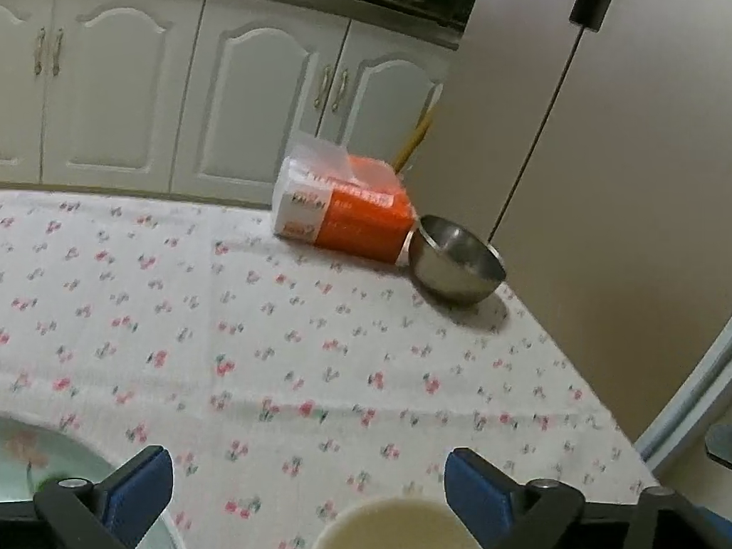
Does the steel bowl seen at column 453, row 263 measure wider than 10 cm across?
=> No.
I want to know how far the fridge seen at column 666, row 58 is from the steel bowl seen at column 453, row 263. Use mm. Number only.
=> 418
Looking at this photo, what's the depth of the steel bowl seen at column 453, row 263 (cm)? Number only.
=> 40
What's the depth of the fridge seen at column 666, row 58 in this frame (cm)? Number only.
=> 46
